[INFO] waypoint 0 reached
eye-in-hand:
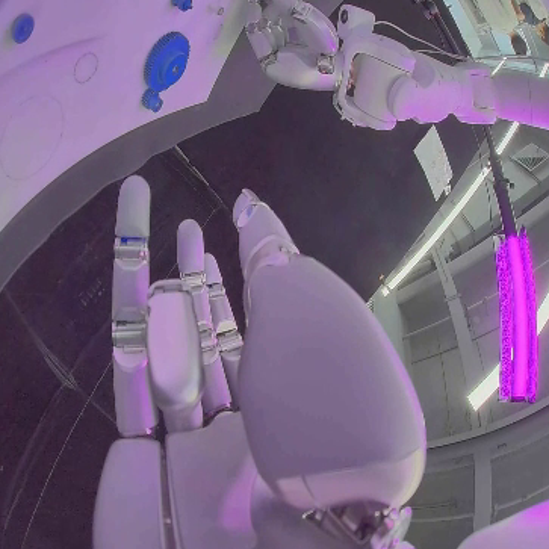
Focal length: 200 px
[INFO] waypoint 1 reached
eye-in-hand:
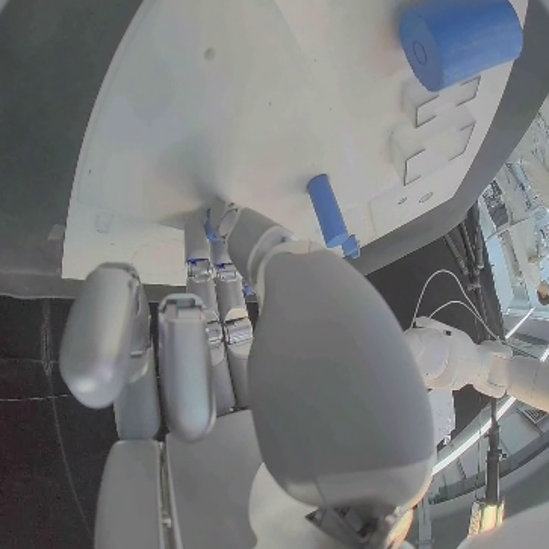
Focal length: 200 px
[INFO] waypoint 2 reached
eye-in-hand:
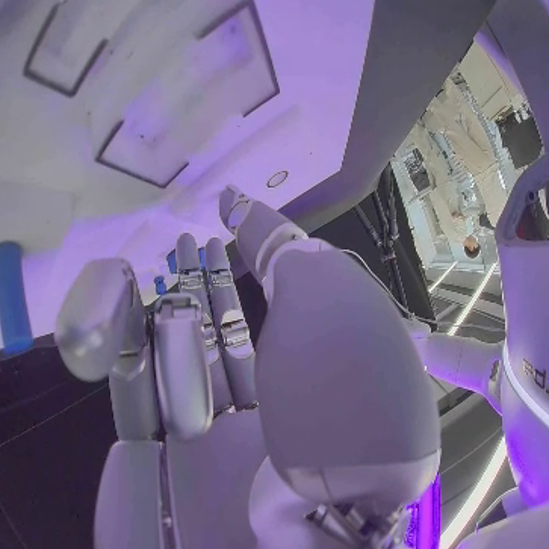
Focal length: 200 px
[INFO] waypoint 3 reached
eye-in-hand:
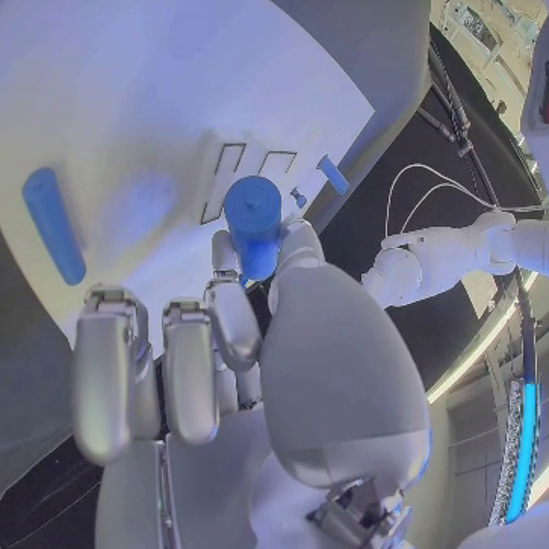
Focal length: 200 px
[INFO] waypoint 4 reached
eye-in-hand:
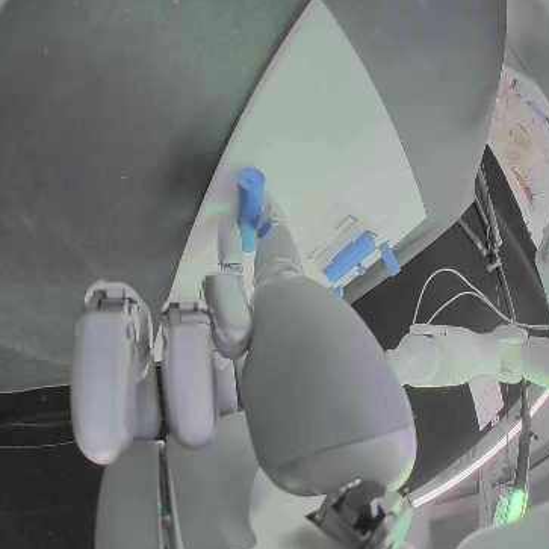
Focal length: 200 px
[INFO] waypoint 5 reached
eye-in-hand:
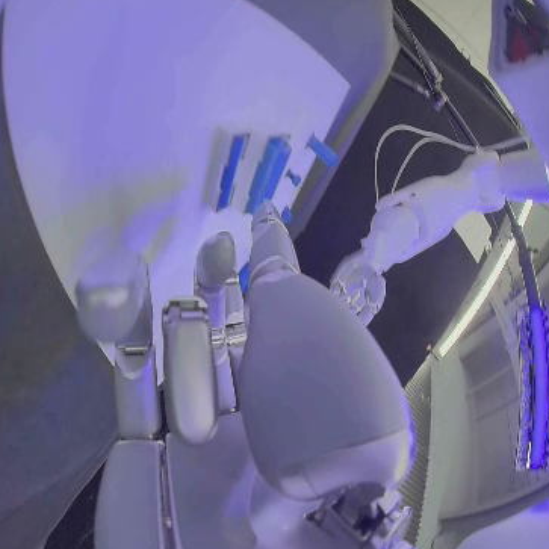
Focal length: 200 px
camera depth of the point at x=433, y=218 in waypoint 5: 0.335 m
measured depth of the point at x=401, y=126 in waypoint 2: 0.217 m
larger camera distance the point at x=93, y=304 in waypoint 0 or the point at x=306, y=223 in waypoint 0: the point at x=306, y=223 in waypoint 0
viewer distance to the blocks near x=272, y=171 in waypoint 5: 0.159 m
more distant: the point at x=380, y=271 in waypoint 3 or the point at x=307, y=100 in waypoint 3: the point at x=380, y=271 in waypoint 3
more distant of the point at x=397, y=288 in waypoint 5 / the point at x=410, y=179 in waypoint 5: the point at x=397, y=288 in waypoint 5
